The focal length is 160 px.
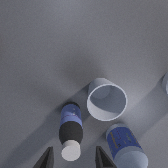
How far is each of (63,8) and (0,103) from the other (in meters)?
0.253

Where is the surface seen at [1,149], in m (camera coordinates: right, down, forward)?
(-0.213, 0.170, 0.406)

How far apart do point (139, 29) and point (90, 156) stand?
13.51 inches

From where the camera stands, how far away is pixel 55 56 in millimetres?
341

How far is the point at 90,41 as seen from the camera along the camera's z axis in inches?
13.27

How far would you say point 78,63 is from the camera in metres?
0.350

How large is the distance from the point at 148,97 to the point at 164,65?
0.275 ft

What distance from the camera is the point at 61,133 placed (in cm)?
27.6

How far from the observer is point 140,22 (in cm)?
33.3

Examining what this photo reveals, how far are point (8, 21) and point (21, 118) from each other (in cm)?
22.0

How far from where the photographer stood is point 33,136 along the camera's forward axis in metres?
0.400

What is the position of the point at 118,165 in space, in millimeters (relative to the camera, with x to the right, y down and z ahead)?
(69, 163, 318)

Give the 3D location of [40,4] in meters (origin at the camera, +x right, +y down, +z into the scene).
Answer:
(-0.086, -0.155, 0.307)

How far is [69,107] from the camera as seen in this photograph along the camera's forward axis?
1.145 feet

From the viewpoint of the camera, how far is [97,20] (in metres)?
0.325

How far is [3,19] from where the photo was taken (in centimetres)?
31.0
